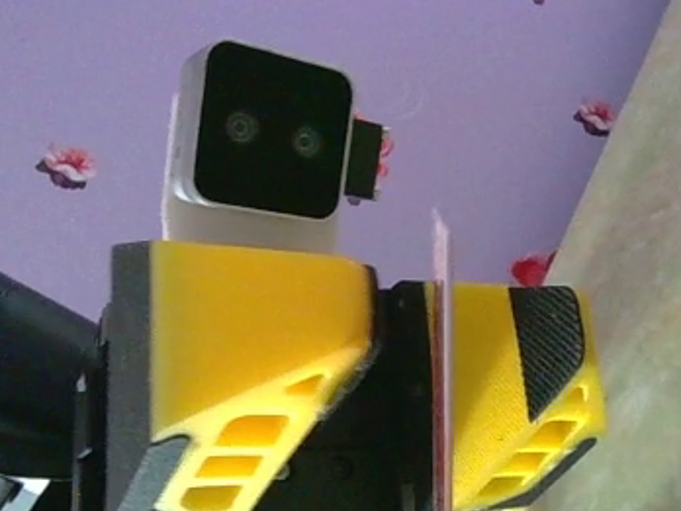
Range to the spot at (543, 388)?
Approx. 14.3 cm.
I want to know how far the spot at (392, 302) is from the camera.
Approx. 20.7 cm.
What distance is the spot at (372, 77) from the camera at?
Approx. 74.4 cm.
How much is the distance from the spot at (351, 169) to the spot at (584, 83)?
Approx. 62.7 cm.
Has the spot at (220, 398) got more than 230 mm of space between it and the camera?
No.
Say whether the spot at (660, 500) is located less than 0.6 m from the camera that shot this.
Yes.
